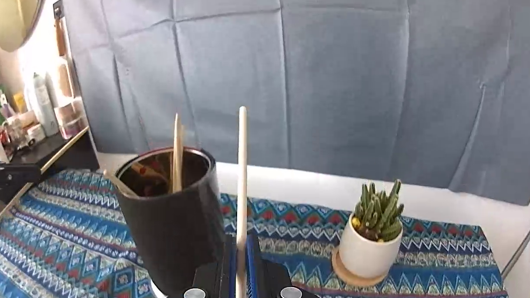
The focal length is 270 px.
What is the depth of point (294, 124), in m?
0.47
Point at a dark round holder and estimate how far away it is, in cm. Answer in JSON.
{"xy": [176, 231], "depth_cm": 24.0}
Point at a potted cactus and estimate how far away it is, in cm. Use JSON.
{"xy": [370, 243], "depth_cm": 26.2}
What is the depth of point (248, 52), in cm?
43.5
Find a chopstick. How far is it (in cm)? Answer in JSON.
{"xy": [239, 243], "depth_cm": 12.1}
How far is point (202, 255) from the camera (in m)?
0.27
